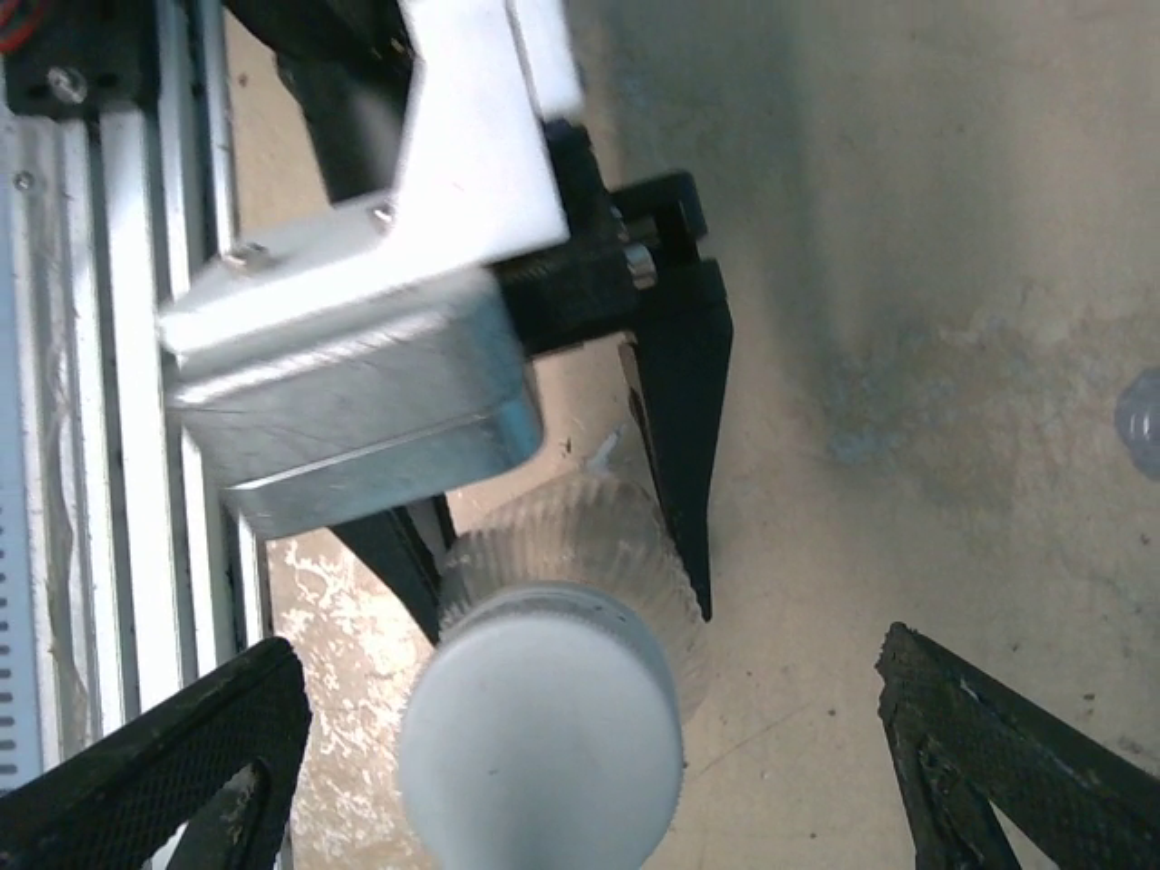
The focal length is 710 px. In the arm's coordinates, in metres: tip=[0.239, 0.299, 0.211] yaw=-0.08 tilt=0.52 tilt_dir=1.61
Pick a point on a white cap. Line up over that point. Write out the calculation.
White cap: at (541, 753)
Spot straight below the gripper: (591, 673)
Error right in the image ≈ -0.006 m
Error up in the image ≈ -0.010 m
Image right, in the arm's axes = (cos(yaw), sin(yaw)) = (cos(-0.08), sin(-0.08)) = (0.997, -0.080)
Image up, in the arm's axes = (-sin(yaw), cos(yaw)) = (0.080, 0.997)
Move = error right × image right + error up × image up = -0.006 × (0.997, -0.080) + (-0.010) × (0.080, 0.997) = (-0.007, -0.009) m
Goal = tip + move = (0.239, 0.299) + (-0.007, -0.009) = (0.232, 0.290) m
Distance to move = √((-0.007)² + (-0.009)²) = 0.011 m
Already lined up (within 0.02 m)? 0.011 < 0.02, so yes
